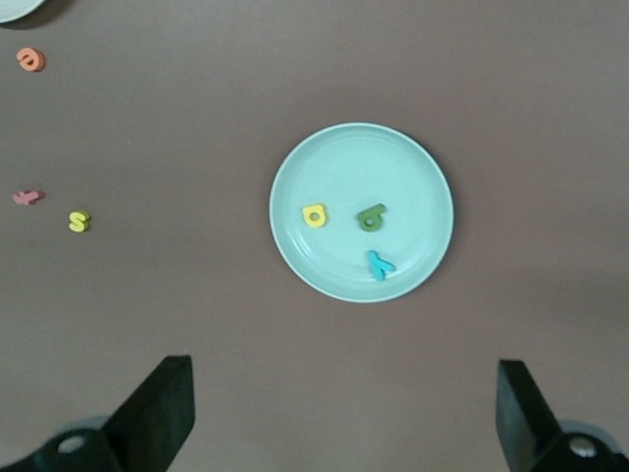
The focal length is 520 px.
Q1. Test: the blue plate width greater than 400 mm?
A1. no

